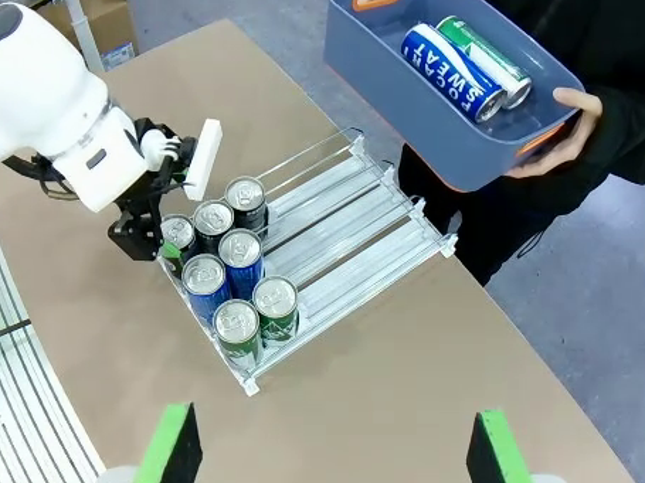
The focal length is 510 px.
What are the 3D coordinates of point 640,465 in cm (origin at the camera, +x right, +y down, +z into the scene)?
(116.7, 79.7, 148.2)

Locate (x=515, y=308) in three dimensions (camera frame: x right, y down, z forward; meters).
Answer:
(0.693, 0.232, 1.736)

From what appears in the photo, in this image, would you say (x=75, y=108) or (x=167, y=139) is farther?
(x=167, y=139)

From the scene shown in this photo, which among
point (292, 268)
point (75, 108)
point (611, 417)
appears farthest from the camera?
point (611, 417)

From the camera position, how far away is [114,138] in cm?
41.2

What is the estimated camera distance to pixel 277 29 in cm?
223.3

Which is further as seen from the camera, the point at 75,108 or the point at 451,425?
the point at 451,425

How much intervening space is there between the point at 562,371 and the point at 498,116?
1390 millimetres

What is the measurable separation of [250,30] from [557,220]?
5.187 feet

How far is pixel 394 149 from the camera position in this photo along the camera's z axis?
78.11 inches

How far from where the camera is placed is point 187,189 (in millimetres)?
447

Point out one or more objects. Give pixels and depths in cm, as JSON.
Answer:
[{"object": "blue tub", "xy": [373, 58], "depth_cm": 55.5}]

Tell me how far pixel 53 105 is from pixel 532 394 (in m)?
0.69

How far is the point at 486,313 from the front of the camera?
0.73 meters

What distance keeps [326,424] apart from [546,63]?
0.53 meters

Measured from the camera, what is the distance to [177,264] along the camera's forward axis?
25.69 inches

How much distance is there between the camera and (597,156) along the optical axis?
0.52 metres

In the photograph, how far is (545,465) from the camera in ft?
2.06
